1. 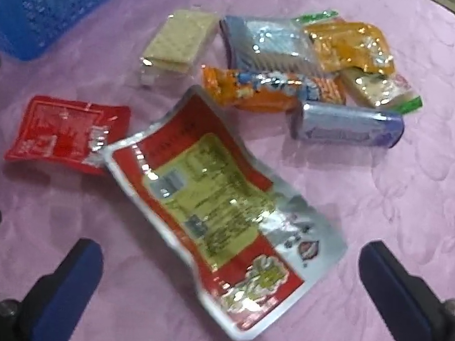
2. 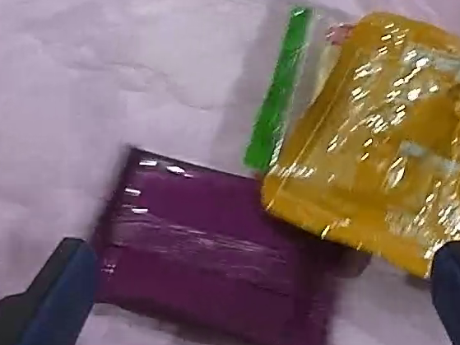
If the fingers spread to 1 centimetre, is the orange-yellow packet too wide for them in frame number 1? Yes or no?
yes
